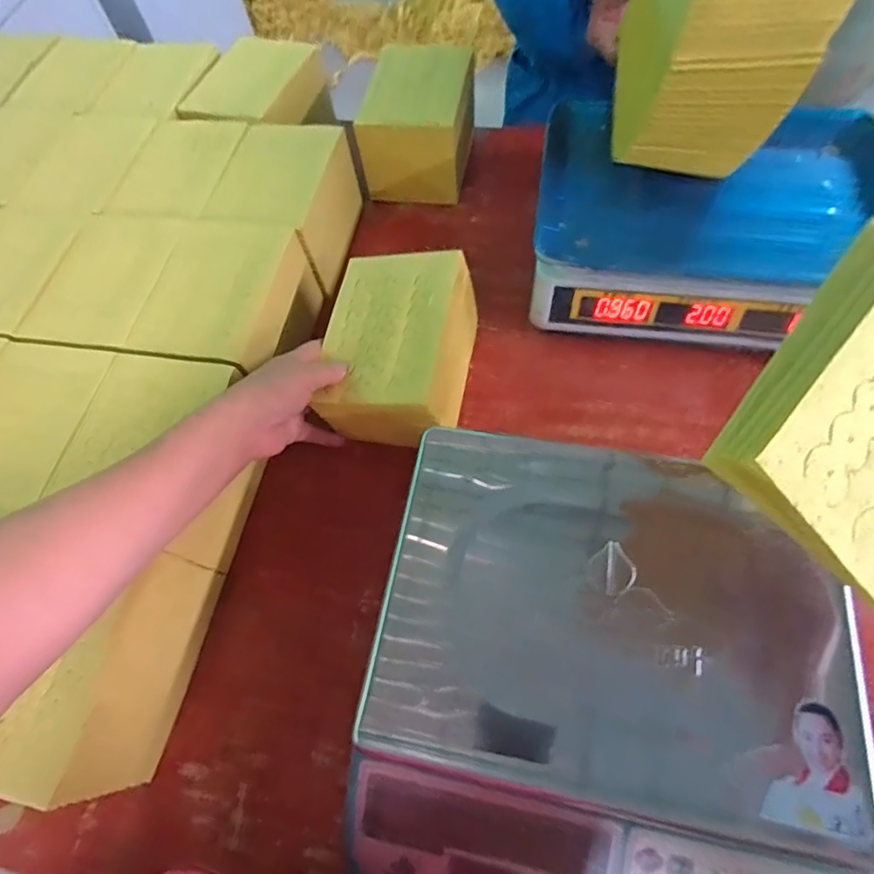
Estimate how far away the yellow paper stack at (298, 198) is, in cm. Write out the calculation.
Endpoints: (251, 126), (330, 296)
Real span ~ 21.6 cm
Span in the image = sqrt((330 - 251)**2 + (296 - 126)**2) = 187 px
Focal length ~ 530 px
Distance from the camera = focal length * real span / span in the image = 530 * 21.6 / 187 = 61.2 cm
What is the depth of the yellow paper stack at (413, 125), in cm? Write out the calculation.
Endpoints: (413, 46), (413, 203)
Real span ~ 19.7 cm
Span in the image = 203 - 46 = 157 px
Distance from the camera = focal length * real span / span in the image = 530 * 19.7 / 157 = 66.5 cm
